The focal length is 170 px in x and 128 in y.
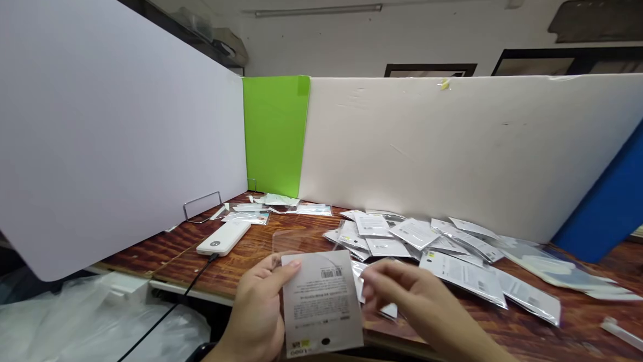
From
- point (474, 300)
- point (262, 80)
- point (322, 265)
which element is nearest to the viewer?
point (322, 265)

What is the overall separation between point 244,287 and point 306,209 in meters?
0.497

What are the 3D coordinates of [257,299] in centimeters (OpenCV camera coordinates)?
(-6.0, 14.5, 14.9)

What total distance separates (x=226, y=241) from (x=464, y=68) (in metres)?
2.483

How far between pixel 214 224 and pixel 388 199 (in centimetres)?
60.5

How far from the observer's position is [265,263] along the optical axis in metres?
0.199

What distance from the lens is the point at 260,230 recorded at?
47.9cm

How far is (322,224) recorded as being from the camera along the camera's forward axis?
1.824 feet

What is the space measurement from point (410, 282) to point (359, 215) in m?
0.377

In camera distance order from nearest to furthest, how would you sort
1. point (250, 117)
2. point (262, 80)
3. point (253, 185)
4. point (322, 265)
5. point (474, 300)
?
point (322, 265) → point (474, 300) → point (262, 80) → point (250, 117) → point (253, 185)

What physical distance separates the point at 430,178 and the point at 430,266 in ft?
1.216

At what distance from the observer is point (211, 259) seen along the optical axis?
33.3cm

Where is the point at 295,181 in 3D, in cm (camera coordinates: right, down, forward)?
(-11.2, 0.5, 72.9)

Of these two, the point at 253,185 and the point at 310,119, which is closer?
the point at 310,119

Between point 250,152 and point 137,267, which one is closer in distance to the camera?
point 137,267

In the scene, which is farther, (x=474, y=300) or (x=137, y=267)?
(x=474, y=300)

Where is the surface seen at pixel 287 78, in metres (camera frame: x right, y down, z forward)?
(-0.116, -0.453, 0.583)

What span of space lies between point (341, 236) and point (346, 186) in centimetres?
28.9

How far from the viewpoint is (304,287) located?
19.1 cm

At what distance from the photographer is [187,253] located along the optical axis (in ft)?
1.175

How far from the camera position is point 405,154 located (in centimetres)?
60.8

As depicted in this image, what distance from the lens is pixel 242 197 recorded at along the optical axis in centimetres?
72.3

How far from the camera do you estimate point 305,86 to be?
1.911ft
